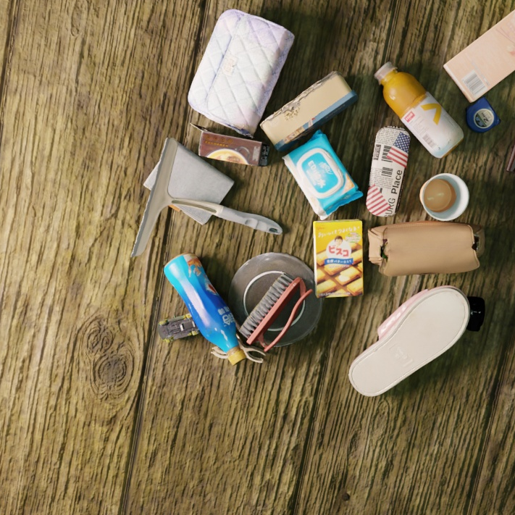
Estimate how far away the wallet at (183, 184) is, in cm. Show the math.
Endpoints: (150, 173), (211, 216)
Real span: about 13.6 cm
Apparent span = sqrt((211 - 150)^2 + (216 - 173)^2) = 75 px
Focal length: about 660 px
Depth = focal length * real span / apparent span = 660 * 13.6 / 75 = 119.7 cm
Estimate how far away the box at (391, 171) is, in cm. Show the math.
Endpoints: (394, 126), (381, 217)
Real span: about 16.4 cm
Apparent span = sqrt((394 - 381)^2 + (217 - 126)^2) = 92 px
Depth = focal length * real span / apparent span = 660 * 16.4 / 92 = 117.7 cm
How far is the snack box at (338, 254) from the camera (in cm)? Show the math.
Endpoints: (337, 220), (339, 297)
Real span: about 14.1 cm
Apparent span = sqrt((339 - 337)^2 + (297 - 220)^2) = 77 px
Depth = focal length * real span / apparent span = 660 * 14.1 / 77 = 120.9 cm
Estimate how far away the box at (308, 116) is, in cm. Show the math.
Endpoints: (269, 139), (347, 83)
Real span: about 16.8 cm
Apparent span = sqrt((347 - 269)^2 + (139 - 83)^2) = 96 px
Depth = focal length * real span / apparent span = 660 * 16.8 / 96 = 115.5 cm
